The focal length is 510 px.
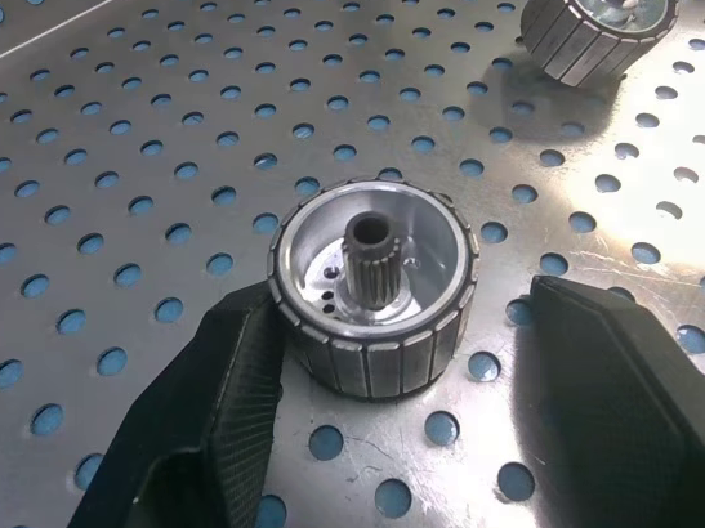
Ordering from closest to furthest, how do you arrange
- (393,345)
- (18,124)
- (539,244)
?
(393,345)
(539,244)
(18,124)

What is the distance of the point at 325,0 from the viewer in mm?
183

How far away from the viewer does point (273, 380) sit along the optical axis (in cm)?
9.7

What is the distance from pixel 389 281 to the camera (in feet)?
0.292

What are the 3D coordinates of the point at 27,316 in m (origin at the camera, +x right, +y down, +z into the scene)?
(-0.073, 0.012, 0.114)

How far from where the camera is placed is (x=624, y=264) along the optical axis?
112 millimetres

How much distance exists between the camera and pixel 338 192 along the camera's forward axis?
0.101 m

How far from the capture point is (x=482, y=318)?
10.6cm

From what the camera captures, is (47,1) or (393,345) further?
(47,1)

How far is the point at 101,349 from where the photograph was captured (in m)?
0.108

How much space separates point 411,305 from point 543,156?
66 millimetres

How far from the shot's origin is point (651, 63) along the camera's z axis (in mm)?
151

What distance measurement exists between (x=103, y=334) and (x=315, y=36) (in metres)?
0.117

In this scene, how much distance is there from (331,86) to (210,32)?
2.19 inches

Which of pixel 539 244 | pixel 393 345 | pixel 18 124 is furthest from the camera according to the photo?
pixel 18 124

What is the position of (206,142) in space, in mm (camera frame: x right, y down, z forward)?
(-41, -35, 143)

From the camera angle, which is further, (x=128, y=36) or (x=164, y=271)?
(x=128, y=36)

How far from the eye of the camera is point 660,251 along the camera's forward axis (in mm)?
113

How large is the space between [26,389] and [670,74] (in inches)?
7.34

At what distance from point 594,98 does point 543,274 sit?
6.5cm

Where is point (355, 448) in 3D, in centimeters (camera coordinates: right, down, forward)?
(0.1, 3.3, 9.2)

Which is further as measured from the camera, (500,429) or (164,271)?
(164,271)

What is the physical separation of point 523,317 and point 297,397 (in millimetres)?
49
